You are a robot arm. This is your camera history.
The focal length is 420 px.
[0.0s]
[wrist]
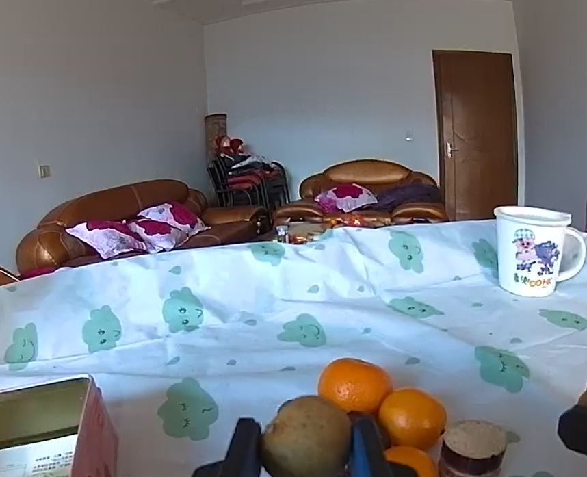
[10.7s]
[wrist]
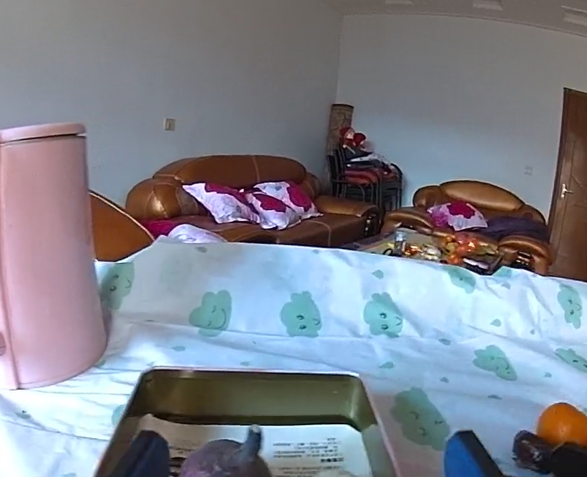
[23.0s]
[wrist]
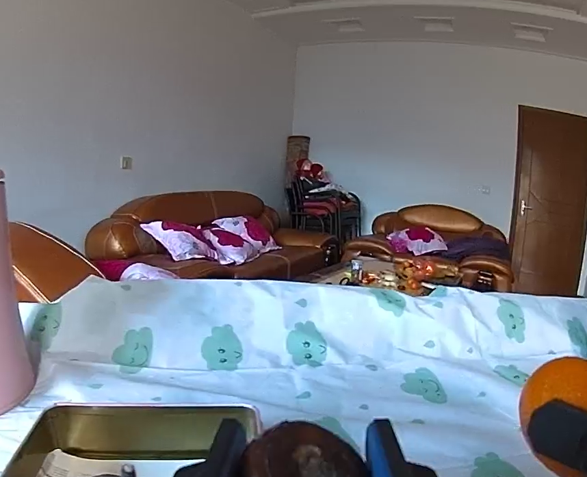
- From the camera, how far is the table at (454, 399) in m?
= 0.36
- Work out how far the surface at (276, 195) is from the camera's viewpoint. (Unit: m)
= 4.76
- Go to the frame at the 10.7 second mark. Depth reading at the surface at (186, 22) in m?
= 2.83
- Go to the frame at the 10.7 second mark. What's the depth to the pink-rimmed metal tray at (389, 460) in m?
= 0.19
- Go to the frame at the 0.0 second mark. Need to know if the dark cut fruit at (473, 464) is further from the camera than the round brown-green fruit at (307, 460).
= Yes
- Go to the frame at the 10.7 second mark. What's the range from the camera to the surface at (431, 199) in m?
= 4.04
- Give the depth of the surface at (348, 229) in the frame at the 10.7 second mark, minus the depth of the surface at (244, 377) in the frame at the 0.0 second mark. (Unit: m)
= 3.01
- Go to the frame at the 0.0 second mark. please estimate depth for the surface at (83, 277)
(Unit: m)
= 0.45
